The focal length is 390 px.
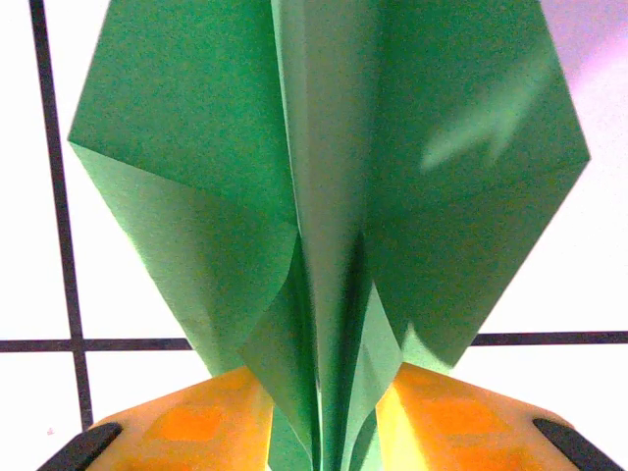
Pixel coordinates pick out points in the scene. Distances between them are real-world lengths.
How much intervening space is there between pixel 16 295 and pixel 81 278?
2.1 centimetres

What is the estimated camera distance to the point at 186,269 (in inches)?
3.68

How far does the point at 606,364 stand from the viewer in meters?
0.114

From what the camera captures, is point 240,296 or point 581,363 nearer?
point 240,296

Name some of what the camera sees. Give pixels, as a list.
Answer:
- plane (324, 216)

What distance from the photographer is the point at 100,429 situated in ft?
0.210

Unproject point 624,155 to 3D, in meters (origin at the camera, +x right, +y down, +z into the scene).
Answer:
(0.085, -0.023, 0.105)

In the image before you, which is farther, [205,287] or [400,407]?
[205,287]

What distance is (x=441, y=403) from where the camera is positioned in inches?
2.76

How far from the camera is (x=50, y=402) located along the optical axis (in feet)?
0.389

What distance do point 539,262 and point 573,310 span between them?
0.018 meters

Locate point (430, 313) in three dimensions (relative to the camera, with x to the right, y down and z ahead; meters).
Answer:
(0.028, 0.018, 0.093)

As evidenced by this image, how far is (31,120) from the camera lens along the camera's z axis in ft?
0.346

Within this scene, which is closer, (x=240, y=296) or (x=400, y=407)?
(x=400, y=407)

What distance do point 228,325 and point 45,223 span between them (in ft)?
0.207

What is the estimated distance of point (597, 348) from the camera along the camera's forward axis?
0.113 meters

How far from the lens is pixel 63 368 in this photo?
0.383ft

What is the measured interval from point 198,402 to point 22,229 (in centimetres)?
8.0
